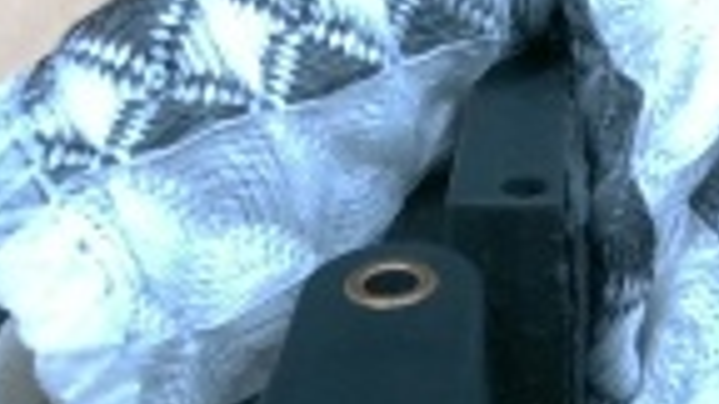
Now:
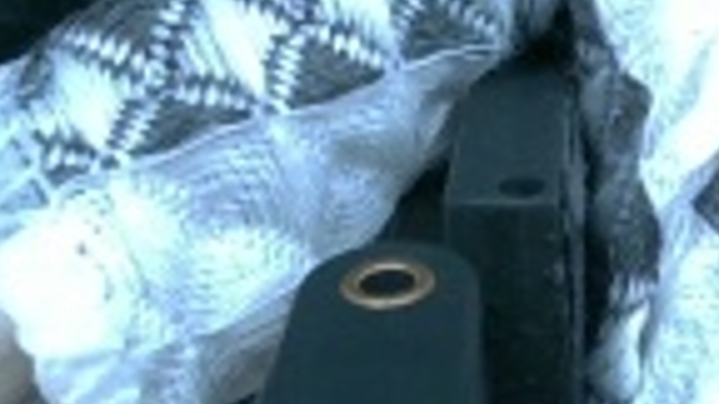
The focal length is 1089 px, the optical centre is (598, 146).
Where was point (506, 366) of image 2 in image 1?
on the gripper
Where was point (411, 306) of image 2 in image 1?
on the gripper
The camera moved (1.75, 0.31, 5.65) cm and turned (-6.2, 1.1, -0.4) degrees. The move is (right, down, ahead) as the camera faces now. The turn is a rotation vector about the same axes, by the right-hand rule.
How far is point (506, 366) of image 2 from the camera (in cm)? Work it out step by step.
Match in image 1: it moves with the camera, so can't triangulate
Estimated depth ≈ 8.0 cm
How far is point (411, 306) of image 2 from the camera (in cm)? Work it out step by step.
Match in image 1: it moves with the camera, so can't triangulate
Estimated depth ≈ 7.1 cm
